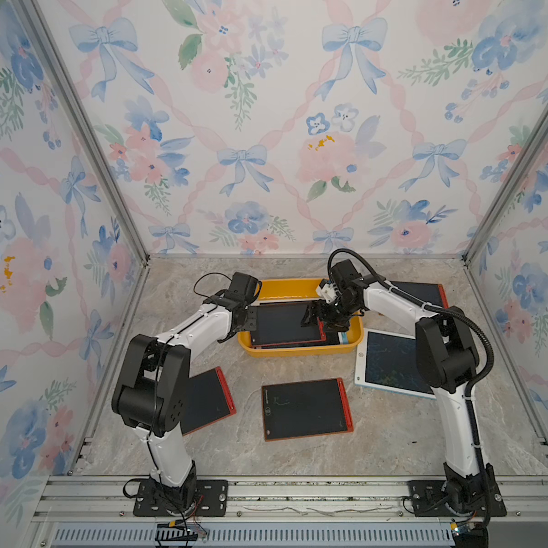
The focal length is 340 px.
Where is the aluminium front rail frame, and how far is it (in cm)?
(261, 513), 74.4 cm
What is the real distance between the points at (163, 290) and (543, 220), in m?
1.14
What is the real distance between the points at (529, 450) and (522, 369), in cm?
25.5
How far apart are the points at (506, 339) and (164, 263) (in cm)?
116.3
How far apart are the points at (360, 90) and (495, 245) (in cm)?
67.1
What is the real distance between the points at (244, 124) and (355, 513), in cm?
97.9
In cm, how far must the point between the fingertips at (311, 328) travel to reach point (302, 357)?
8.8
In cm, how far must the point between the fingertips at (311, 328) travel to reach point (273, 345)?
12.3
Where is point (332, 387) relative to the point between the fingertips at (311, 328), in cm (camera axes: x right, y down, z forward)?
5.0, 15.4, -7.4
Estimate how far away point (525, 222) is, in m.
0.98
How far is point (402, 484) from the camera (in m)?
0.79
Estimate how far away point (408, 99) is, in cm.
86.2
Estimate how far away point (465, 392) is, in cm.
61.5
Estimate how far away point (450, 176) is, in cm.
102.9
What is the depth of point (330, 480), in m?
0.79
